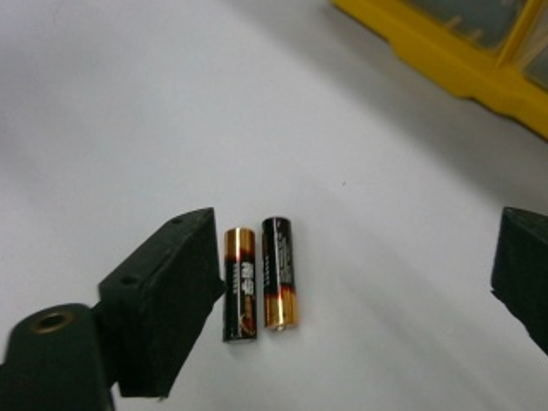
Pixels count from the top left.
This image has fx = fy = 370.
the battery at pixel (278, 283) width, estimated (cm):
1.2
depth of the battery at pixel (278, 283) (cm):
15.5
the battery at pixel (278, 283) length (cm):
4.8
